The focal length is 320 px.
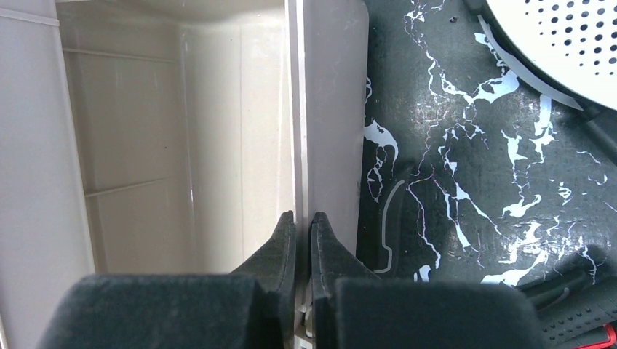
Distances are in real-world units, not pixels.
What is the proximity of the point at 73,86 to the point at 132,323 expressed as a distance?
224mm

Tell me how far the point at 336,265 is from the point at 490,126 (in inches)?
6.60

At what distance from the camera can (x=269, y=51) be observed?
0.239 metres

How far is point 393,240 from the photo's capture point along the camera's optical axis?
0.777ft

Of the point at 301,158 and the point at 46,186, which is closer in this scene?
the point at 301,158

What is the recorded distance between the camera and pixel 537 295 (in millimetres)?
201

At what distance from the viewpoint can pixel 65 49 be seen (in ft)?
0.620

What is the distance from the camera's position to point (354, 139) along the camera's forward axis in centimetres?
18.6

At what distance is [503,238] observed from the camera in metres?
0.209

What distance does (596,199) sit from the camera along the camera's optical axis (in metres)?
0.182

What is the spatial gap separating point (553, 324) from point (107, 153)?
0.306m

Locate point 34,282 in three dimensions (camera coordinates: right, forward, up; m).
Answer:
(-0.152, 0.173, -0.058)

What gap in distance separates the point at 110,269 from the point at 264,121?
155mm

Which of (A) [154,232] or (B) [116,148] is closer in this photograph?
(B) [116,148]

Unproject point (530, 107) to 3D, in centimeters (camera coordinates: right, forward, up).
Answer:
(13.2, 18.7, 4.2)

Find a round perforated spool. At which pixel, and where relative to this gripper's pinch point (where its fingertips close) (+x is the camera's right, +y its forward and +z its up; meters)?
(567,43), offset (0.106, -0.024, 0.073)

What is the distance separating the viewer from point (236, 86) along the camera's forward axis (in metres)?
0.254

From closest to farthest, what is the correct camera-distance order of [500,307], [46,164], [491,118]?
[500,307] → [46,164] → [491,118]
